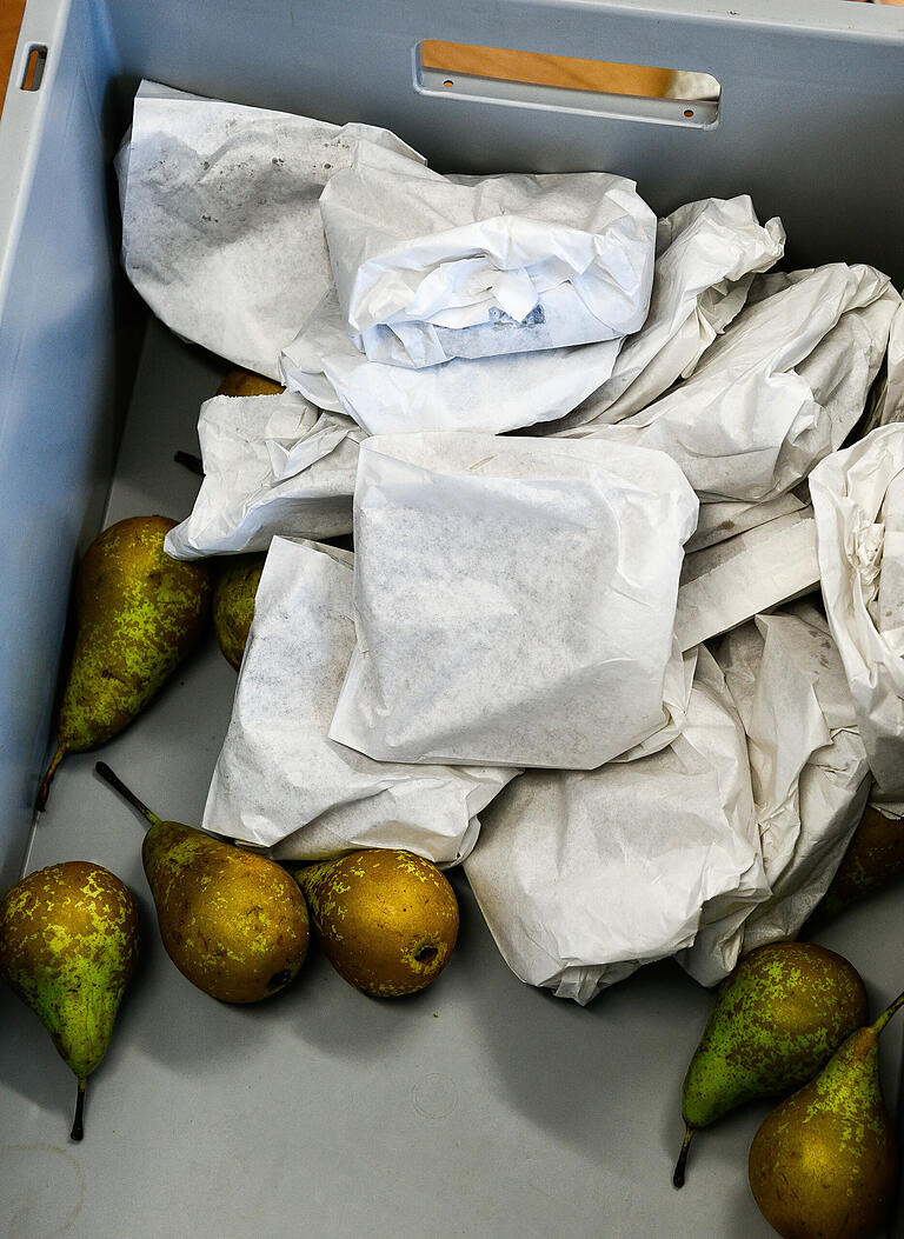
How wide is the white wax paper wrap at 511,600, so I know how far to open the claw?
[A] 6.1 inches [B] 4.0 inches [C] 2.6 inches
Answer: A
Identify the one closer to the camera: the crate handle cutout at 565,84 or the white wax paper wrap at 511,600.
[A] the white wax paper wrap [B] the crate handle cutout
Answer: A
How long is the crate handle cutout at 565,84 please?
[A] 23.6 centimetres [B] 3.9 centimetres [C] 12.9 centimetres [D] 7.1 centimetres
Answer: C
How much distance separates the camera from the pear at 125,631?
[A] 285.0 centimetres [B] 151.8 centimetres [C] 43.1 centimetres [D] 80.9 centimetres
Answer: D
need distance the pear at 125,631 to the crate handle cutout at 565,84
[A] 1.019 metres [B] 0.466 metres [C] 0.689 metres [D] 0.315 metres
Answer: D
